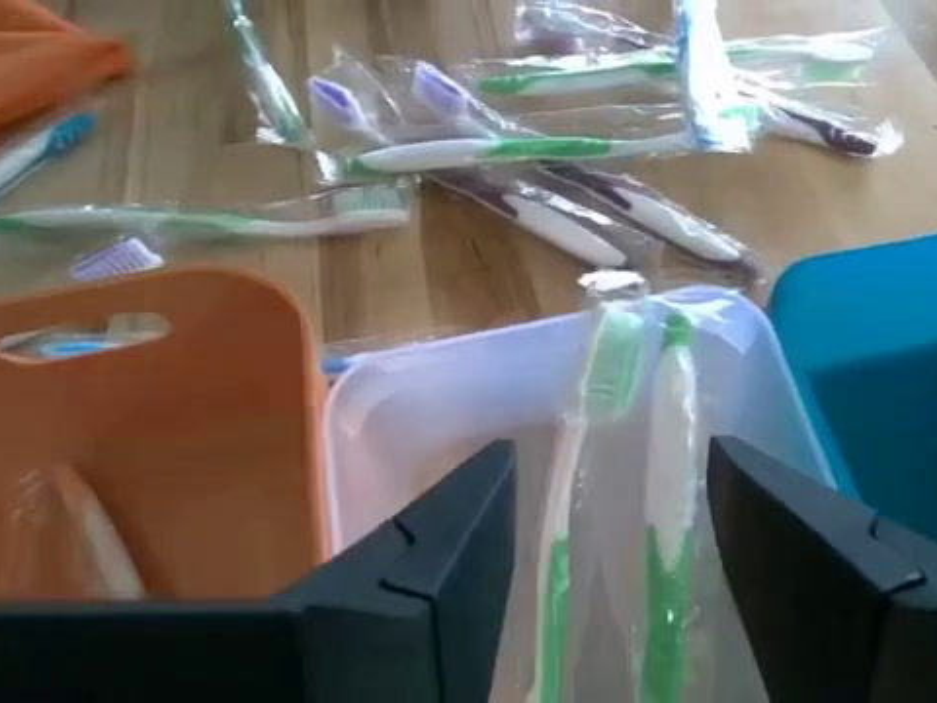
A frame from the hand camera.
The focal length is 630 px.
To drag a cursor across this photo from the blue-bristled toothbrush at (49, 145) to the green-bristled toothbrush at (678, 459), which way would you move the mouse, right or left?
right
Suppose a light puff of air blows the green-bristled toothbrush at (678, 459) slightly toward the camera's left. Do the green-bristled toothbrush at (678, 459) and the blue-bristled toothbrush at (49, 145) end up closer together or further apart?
closer together
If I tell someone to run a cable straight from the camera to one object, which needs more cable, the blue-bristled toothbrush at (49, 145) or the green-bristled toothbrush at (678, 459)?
the blue-bristled toothbrush
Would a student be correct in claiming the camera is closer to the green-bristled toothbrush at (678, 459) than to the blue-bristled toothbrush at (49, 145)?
yes
